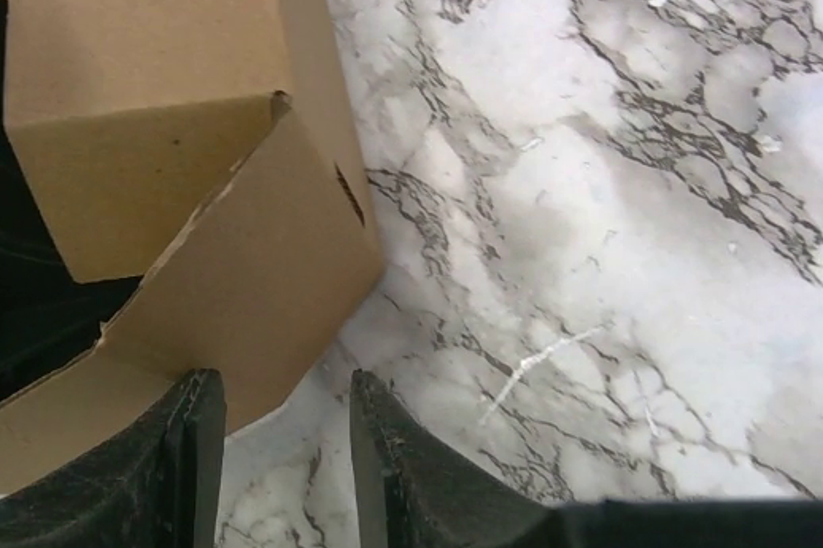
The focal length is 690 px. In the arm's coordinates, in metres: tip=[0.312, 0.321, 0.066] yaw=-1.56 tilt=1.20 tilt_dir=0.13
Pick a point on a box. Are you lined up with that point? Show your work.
Box: pixel (180, 129)
Spot straight below the gripper: (347, 415)
Offset right in the image ≈ -0.004 m
Offset up in the image ≈ 0.038 m
Image right, in the arm's axes = (cos(yaw), sin(yaw)) = (cos(-1.56), sin(-1.56)) = (0.011, -1.000)
Image up, in the arm's axes = (-sin(yaw), cos(yaw)) = (1.000, 0.011)
Move = offset right × image right + offset up × image up = -0.004 × (0.011, -1.000) + 0.038 × (1.000, 0.011) = (0.038, 0.004) m
Goal = tip + move = (0.312, 0.321) + (0.038, 0.004) = (0.350, 0.325) m
Distance to move = √(0.038² + 0.004²) = 0.038 m
Lined up (within 0.02 m)? 0.038 ≥ 0.02, so no
